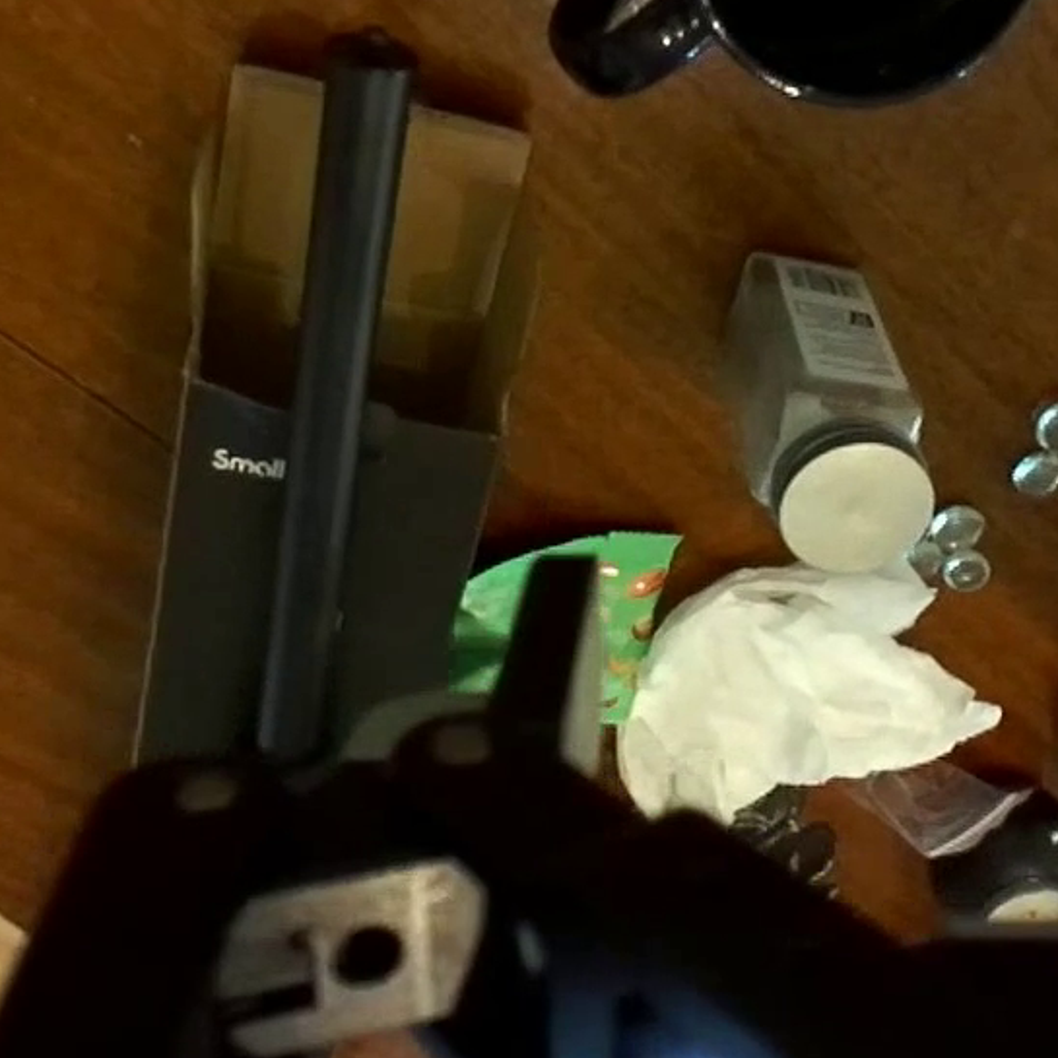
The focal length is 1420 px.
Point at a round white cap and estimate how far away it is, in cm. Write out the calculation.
Position in the image: (857, 503)
Opposite edges: (783, 533), (930, 484)
Apparent span = √((930 − 783)² + (533 − 484)²) = 155 px
Physical span ≈ 4.1 cm
Distance = focal length × physical span ÷ apparent span = 1420 × 4.1 ÷ 155 = 37.6 cm
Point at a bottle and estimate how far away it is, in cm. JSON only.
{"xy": [822, 391], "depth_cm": 38.7}
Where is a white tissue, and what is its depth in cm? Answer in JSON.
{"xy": [787, 697], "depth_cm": 53.2}
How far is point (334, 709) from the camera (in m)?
0.450
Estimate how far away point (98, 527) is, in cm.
48.3
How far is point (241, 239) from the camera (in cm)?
42.1
